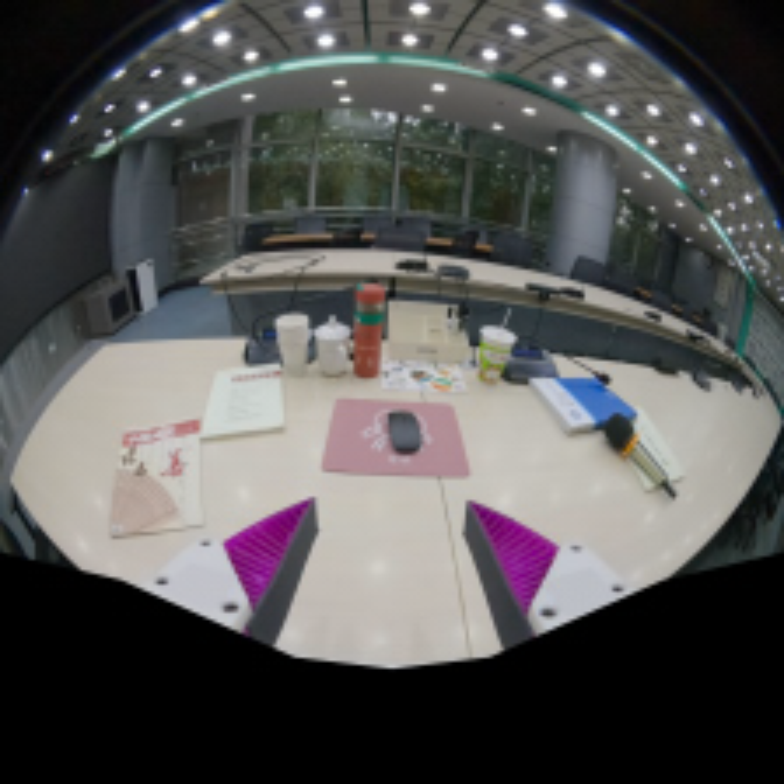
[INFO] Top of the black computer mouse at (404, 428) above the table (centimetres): 2.0
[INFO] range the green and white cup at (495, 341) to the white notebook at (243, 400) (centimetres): 59.5
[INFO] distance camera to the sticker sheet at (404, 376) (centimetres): 77.3
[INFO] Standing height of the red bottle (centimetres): 21.5
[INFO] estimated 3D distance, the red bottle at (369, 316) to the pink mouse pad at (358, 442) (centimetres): 28.2
